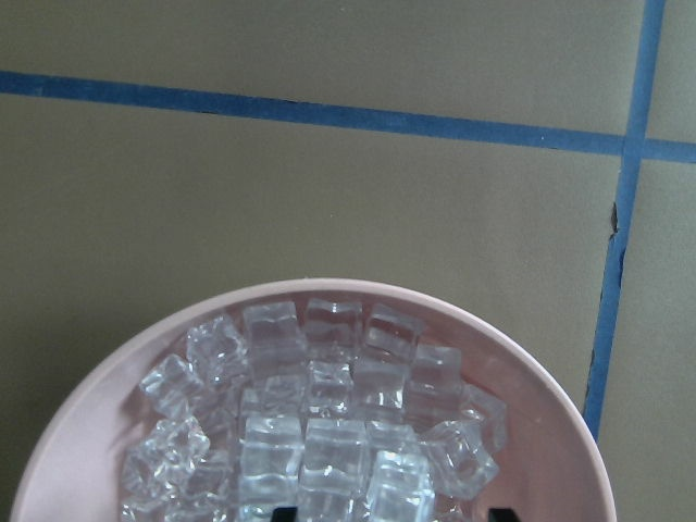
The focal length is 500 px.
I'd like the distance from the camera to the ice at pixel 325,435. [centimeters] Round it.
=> 20 centimeters
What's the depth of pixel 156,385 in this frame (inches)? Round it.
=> 8 inches
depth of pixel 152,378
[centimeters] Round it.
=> 20 centimeters
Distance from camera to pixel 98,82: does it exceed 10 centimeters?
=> yep
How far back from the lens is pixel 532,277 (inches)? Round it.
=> 10 inches
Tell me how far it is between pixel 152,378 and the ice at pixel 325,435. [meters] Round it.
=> 0.07 meters
